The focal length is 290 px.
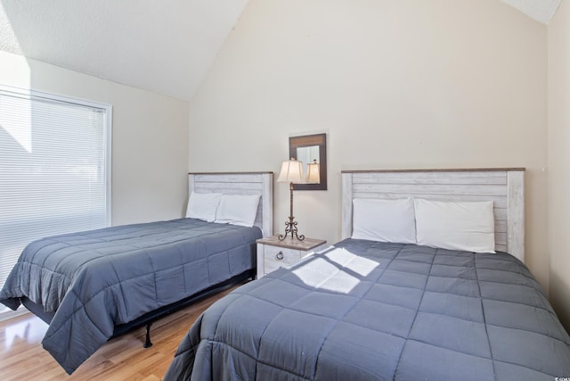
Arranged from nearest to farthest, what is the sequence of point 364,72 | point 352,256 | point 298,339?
point 298,339 < point 352,256 < point 364,72

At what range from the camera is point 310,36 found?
3.13 m

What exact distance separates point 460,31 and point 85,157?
382cm

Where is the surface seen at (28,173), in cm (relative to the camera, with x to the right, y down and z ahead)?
(-245, -16, 281)

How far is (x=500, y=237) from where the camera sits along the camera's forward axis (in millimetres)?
2195

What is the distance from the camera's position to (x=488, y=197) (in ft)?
7.38

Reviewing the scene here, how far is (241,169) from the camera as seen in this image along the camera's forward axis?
3.74 m

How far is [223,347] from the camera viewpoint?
113cm

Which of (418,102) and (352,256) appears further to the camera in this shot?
(418,102)

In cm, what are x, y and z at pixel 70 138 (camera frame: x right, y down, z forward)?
(-226, -55, 310)

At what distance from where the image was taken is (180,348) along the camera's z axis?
1.27 meters

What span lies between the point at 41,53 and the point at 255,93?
211 centimetres

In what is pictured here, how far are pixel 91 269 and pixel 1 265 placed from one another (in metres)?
1.62

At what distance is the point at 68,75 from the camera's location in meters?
3.03

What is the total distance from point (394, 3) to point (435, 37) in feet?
1.72

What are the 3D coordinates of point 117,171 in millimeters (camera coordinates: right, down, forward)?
(-1979, -220, 3461)

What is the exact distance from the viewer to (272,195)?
3469mm

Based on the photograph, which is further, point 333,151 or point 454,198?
point 333,151

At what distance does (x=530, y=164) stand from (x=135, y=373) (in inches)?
121

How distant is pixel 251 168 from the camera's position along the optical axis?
3648mm

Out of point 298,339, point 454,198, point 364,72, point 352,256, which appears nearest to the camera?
point 298,339

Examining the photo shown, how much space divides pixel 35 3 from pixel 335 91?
108 inches

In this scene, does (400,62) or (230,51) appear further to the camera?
(230,51)
